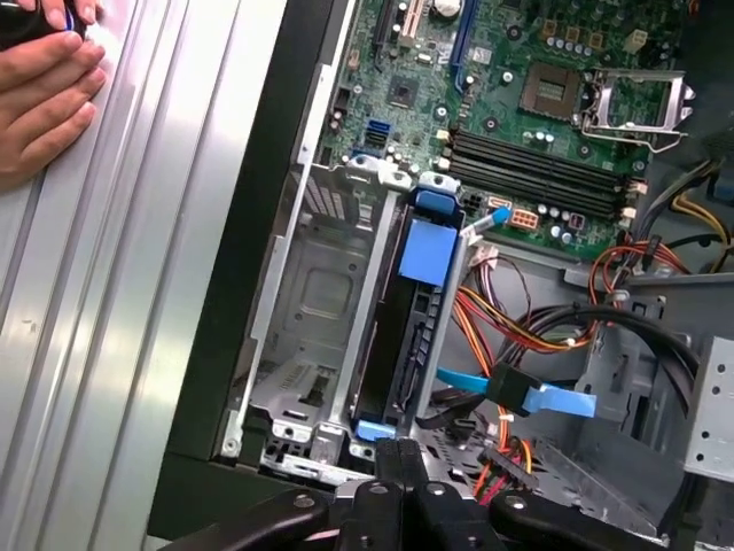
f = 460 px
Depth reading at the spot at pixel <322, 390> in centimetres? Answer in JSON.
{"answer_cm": 27.8}

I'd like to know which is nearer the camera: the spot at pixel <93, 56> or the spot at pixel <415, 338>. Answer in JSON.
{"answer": "spot at pixel <415, 338>"}

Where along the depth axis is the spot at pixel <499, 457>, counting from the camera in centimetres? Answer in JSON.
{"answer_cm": 19.1}

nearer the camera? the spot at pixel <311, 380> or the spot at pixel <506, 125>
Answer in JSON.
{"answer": "spot at pixel <311, 380>"}

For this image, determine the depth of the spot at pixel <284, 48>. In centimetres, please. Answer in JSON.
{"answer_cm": 19.0}

